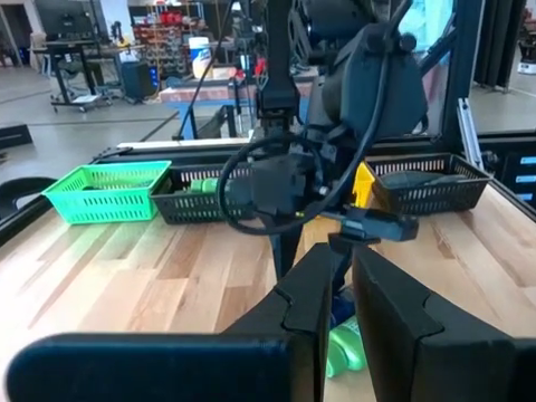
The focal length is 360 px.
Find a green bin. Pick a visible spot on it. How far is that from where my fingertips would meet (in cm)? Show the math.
Where the fingertips would meet: pixel (345, 267), depth ≈ 11.0 cm
Green bin: pixel (99, 194), depth ≈ 50.1 cm
Forward = object depth − fingertip depth = 50.1 − 11.0 = 39.1 cm
Right of the fingertips ≈ -30.5 cm
Down from the fingertips ≈ -3.2 cm
Straight-line distance = √(forward² + right² + down²) = √(39.1² + (-30.5)² + (-3.2)²) = 49.7 cm
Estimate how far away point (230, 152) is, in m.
0.769
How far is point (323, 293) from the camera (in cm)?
7.4
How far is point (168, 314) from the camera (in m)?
0.357
